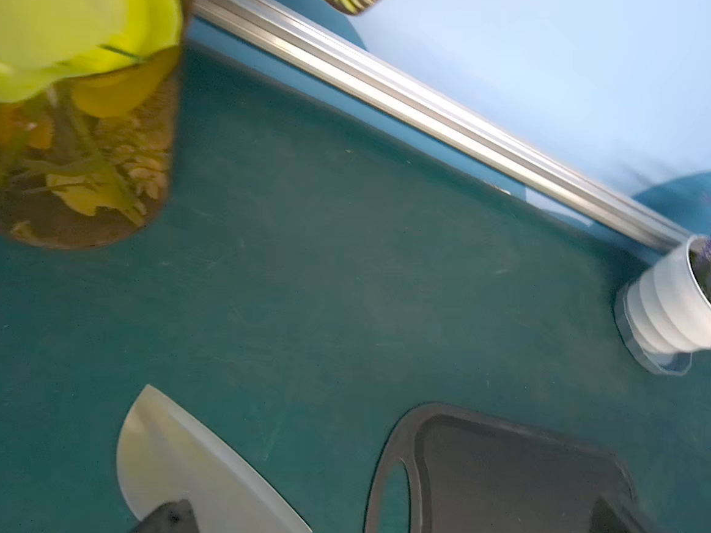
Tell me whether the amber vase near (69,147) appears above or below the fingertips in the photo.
Above
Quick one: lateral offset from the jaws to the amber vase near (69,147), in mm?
Left by 200 mm
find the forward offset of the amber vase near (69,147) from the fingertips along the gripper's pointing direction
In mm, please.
About 193 mm
